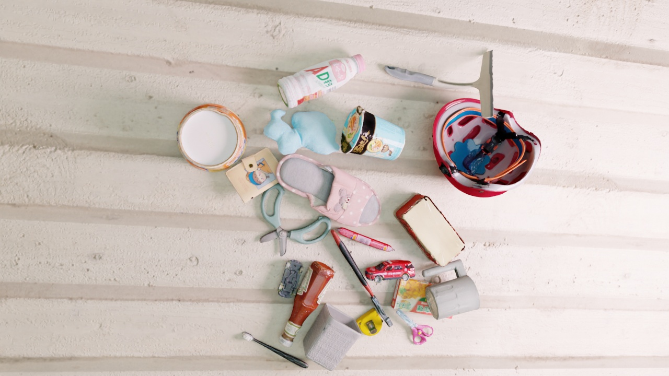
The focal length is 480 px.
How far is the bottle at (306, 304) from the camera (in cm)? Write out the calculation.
Edges: (326, 264), (282, 344)
True size parallel to the image plane ≈ 21.2 cm
Size in the image = √((326 − 282)² + (344 − 264)²) = 91 px
Depth = focal length × true size / size in the image = 480 × 21.2 / 91 = 111.8 cm
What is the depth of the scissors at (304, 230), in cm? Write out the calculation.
Edges: (261, 194), (324, 237)
True size parallel to the image plane ≈ 17.5 cm
Size in the image = √((324 − 261)² + (237 − 194)²) = 76 px
Depth = focal length × true size / size in the image = 480 × 17.5 / 76 = 110.5 cm
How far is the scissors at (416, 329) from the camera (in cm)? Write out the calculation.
Edges: (395, 312), (433, 333)
True size parallel to the image plane ≈ 10.5 cm
Size in the image = √((433 − 395)² + (333 − 312)²) = 43 px
Depth = focal length × true size / size in the image = 480 × 10.5 / 43 = 117.2 cm
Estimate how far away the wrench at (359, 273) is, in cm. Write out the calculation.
Edges: (331, 229), (390, 326)
True size parallel to the image plane ≈ 26.9 cm
Size in the image = √((390 − 331)² + (326 − 229)²) = 114 px
Depth = focal length × true size / size in the image = 480 × 26.9 / 114 = 113.3 cm
